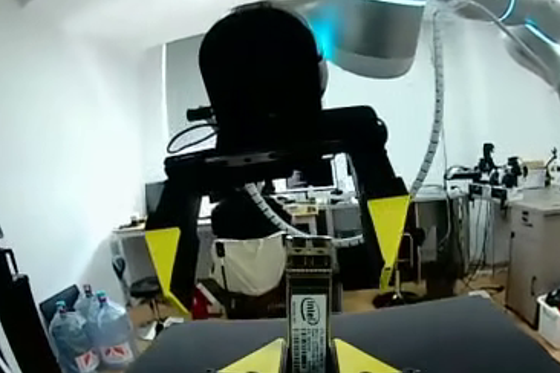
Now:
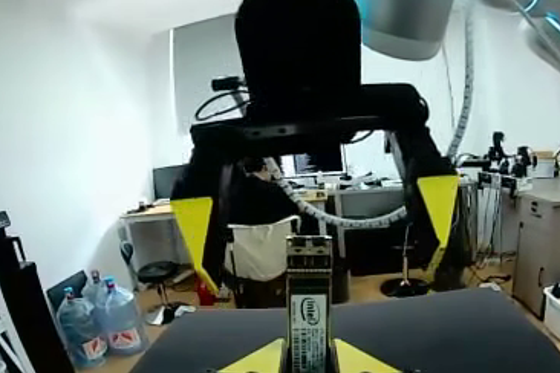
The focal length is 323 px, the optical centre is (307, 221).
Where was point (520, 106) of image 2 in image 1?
[509, 116]
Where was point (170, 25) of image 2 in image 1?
[162, 40]
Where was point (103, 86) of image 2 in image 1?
[95, 100]
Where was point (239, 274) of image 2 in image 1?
[230, 289]
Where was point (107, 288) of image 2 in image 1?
[99, 302]
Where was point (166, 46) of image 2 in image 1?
[158, 61]
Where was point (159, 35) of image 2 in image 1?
[152, 50]
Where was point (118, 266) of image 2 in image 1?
[110, 281]
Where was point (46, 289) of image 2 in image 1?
[39, 302]
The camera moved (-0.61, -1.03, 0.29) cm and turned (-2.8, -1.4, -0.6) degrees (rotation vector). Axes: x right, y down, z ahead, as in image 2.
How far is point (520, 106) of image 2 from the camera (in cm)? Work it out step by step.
In image 1: (509, 116)
Lens distortion: too large to triangulate
Estimated depth ≈ 251.0 cm
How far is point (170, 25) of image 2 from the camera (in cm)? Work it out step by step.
In image 1: (162, 40)
Lens distortion: too large to triangulate
Estimated depth ≈ 268.6 cm
